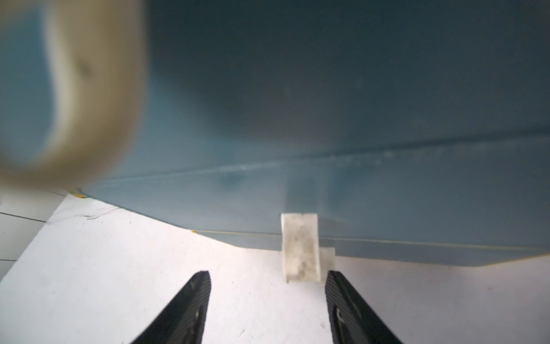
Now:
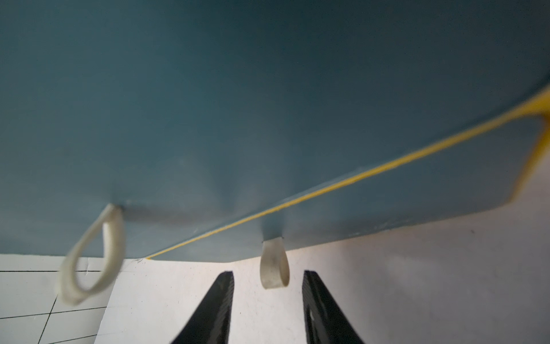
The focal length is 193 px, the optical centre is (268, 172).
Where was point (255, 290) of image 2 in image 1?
[269, 277]
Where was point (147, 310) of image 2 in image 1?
[106, 275]
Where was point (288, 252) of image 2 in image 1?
[309, 252]
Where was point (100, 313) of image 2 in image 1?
[2, 266]
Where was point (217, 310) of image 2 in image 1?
on the gripper
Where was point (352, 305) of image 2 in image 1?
hidden
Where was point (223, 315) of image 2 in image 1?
on the gripper
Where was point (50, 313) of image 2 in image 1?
out of view
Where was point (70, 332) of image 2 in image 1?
out of view
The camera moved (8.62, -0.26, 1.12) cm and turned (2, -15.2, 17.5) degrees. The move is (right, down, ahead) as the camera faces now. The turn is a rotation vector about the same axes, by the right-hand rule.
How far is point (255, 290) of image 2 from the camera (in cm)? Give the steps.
Same point in image 1: (269, 277)
Lens distortion: small, but non-square pixels can throw off triangulation
Depth by eye: about 15.6 cm
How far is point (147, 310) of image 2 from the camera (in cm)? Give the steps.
Same point in image 1: (106, 275)
Lens distortion: small, but non-square pixels can throw off triangulation
Depth by eye: about 29.1 cm
